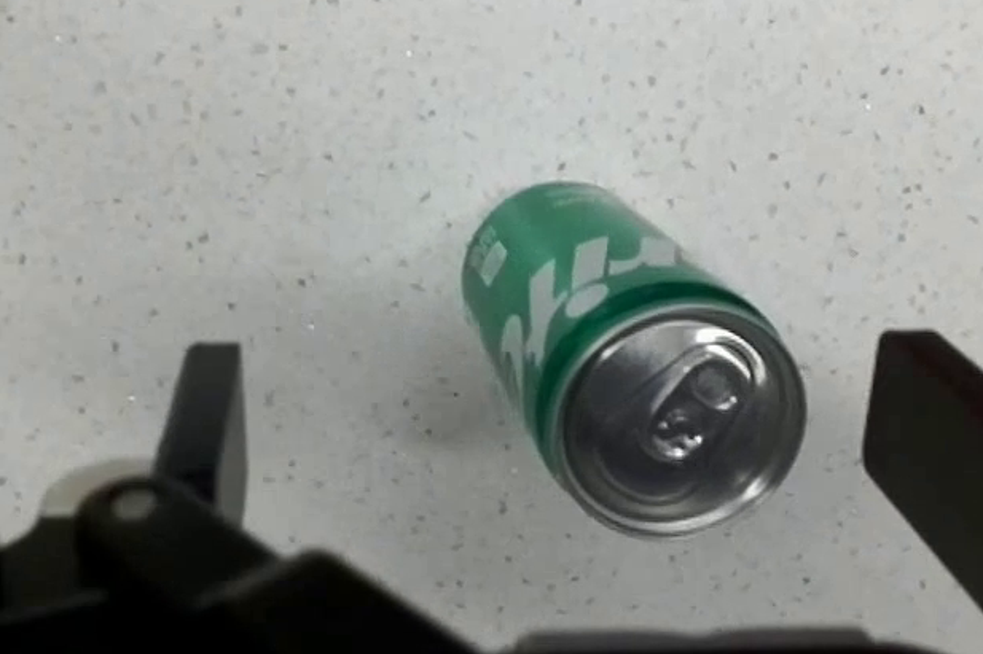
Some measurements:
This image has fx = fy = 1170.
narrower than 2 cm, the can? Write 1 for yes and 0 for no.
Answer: 0
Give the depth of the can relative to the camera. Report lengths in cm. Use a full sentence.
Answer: The estimated depth of the can from the camera is 24.3 cm.
